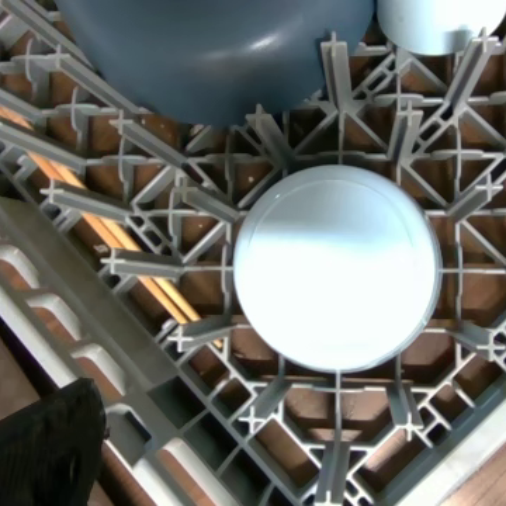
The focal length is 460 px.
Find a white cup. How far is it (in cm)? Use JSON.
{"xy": [430, 27], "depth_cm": 24.8}
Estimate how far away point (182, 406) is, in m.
0.28
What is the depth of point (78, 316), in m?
0.26
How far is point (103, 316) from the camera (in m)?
0.28
